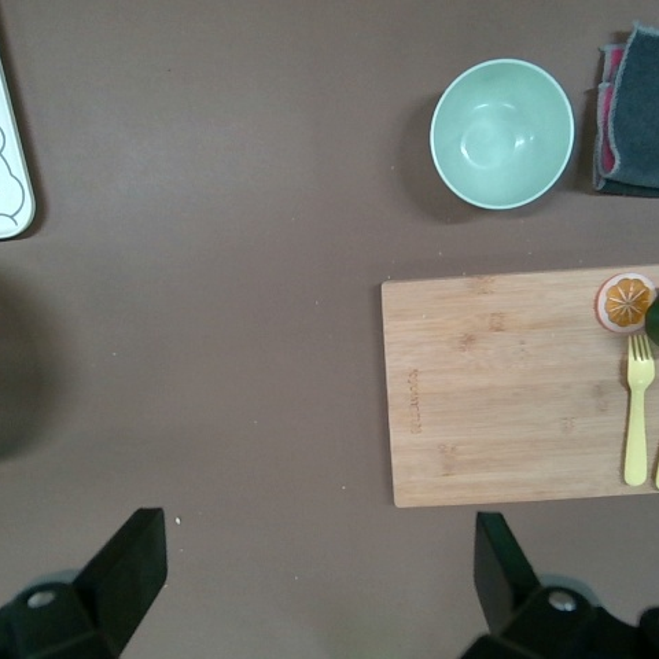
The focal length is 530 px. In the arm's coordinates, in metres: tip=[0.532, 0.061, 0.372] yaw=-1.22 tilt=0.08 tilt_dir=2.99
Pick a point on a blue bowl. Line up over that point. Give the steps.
Blue bowl: pixel (501, 129)
Where the gripper would land: (359, 324)
Offset right in the picture ≈ 0.131 m
Offset up in the picture ≈ 0.180 m
Picture right, in the arm's axes = (cos(yaw), sin(yaw)) = (cos(-1.22), sin(-1.22)) = (0.344, -0.939)
Picture up, in the arm's axes = (-sin(yaw), cos(yaw)) = (0.939, 0.344)
Move = offset right * picture right + offset up * picture up = 0.131 * (0.344, -0.939) + 0.180 * (0.939, 0.344) = (0.214, -0.061) m
Goal = tip + move = (0.532, 0.061) + (0.214, -0.061) = (0.746, 0.000) m
Length of the move = sqrt(0.214^2 + (-0.061)^2) = 0.223 m
Lined up already (within 0.02 m)? 0.223 >= 0.02, so no
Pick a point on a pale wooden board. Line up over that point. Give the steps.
Pale wooden board: pixel (508, 390)
Where the gripper would land: (359, 324)
Offset right in the picture ≈ 0.148 m
Offset up in the picture ≈ -0.065 m
Picture right, in the arm's axes = (cos(yaw), sin(yaw)) = (cos(-1.22), sin(-1.22)) = (0.344, -0.939)
Picture up, in the arm's axes = (-sin(yaw), cos(yaw)) = (0.939, 0.344)
Move = offset right * picture right + offset up * picture up = 0.148 * (0.344, -0.939) + (-0.065) * (0.939, 0.344) = (-0.010, -0.161) m
Goal = tip + move = (0.532, 0.061) + (-0.010, -0.161) = (0.522, -0.100) m
Length of the move = sqrt((-0.010)^2 + (-0.161)^2) = 0.161 m
Lined up already (within 0.02 m)? 0.161 >= 0.02, so no
